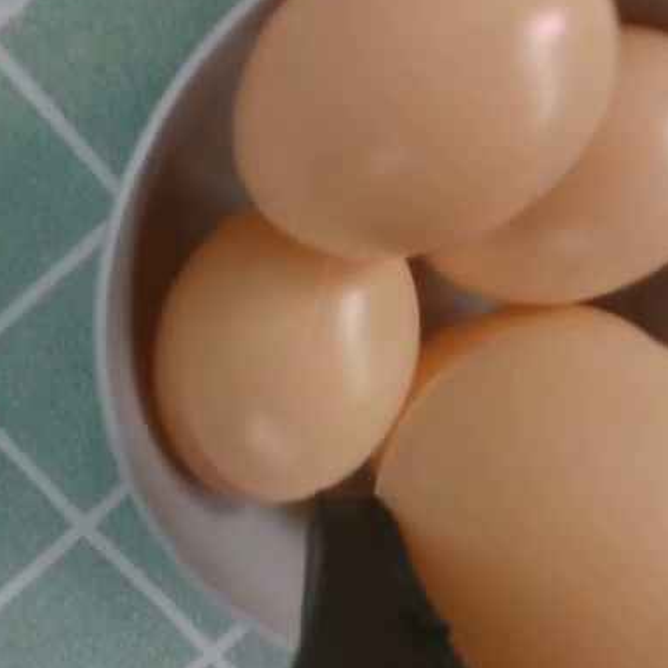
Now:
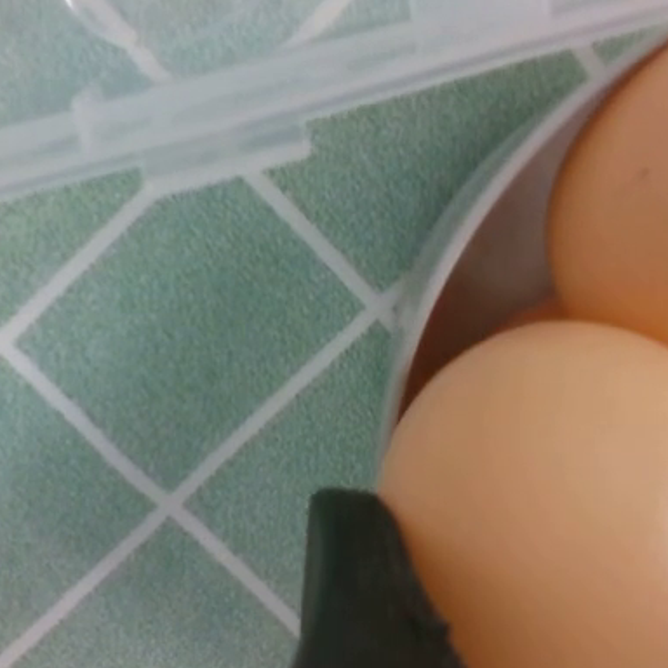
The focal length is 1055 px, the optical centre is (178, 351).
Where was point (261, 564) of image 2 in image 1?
[23, 436]
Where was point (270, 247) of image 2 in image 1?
[35, 144]
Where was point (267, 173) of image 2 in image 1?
[32, 75]
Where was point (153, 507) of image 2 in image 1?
out of view
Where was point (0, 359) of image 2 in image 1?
out of view
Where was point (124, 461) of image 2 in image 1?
out of view
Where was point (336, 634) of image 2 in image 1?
on the gripper
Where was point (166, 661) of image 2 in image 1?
out of view
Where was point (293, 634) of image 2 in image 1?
on the gripper
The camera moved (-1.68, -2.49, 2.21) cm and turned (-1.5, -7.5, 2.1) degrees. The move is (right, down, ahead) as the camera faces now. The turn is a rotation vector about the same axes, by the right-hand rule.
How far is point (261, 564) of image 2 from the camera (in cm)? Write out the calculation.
In image 1: (23, 436)
Lens distortion: small
Corrected for the turn = (23, 436) rotated by (1.5, 7.5, -2.1) degrees = (165, 411)
Shift in y = 411 - 564 = -153 px
Pixels from centre = 411 - 351 = 60 px
Depth = (focal length * move down - pixels from centre * move ahead) / shift = (1055 * (-2.49) - 60 * 2.21) / (-153) = (-2626.95 - 132.6) / (-153) = -2759.55 / (-153) = 18.0 cm
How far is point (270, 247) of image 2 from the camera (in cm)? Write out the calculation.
In image 1: (35, 144)
Lens distortion: small
Corrected for the turn = (35, 144) rotated by (1.5, 7.5, -2.1) degrees = (166, 120)
Shift in y = 120 - 247 = -127 px
Pixels from centre = 120 - 351 = -231 px
Depth = (focal length * move down - pixels from centre * move ahead) / shift = (1055 * (-2.49) - (-231) * 2.21) / (-127) = (-2626.95 - (-510.51)) / (-127) = -2116.44 / (-127) = 16.7 cm
